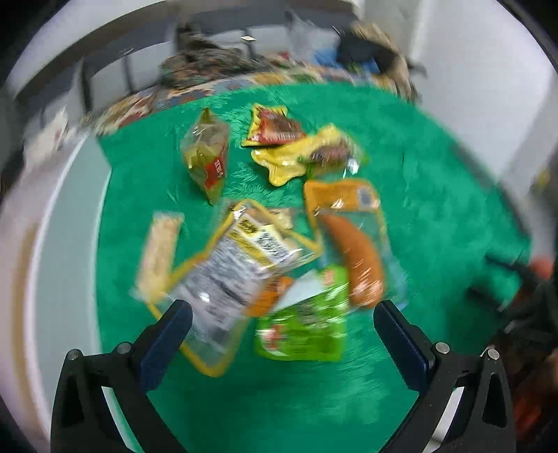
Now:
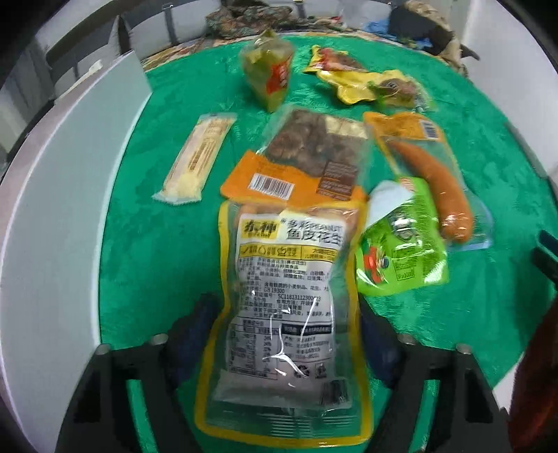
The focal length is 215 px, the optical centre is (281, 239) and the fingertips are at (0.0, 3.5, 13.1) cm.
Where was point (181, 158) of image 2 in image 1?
[144, 259]
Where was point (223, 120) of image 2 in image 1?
[174, 222]
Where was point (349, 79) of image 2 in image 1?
[281, 155]
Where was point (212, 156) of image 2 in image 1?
[169, 260]
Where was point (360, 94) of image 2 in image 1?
[291, 171]
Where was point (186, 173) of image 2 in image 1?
[152, 277]
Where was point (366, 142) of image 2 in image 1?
[290, 232]
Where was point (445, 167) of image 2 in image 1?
[367, 238]
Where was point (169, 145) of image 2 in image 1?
[133, 240]
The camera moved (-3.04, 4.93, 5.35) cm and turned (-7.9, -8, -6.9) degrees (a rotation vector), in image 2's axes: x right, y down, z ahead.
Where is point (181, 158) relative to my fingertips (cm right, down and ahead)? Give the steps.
Same point in image 1: (144, 259)
Lens distortion: too large to triangulate
Estimated depth ≈ 16.0 cm
Right of the camera ≈ -8.6 cm
Down from the camera ≈ -7.0 cm
From the fingertips = (right, down, depth) - fingertips = (-8.6, -7.0, 16.0) - (0.0, 3.5, 13.1) = (-8.6, -10.5, 2.9) cm
Between the fingers? no
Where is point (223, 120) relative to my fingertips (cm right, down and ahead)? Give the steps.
Same point in image 1: (174, 222)
Lens distortion: too large to triangulate
Estimated depth ≈ 17.8 cm
Right of the camera ≈ -5.6 cm
Down from the camera ≈ -11.5 cm
From the fingertips = (right, down, depth) - fingertips = (-5.6, -11.5, 17.8) - (0.0, 3.5, 13.1) = (-5.6, -15.0, 4.7) cm
Between the fingers? no
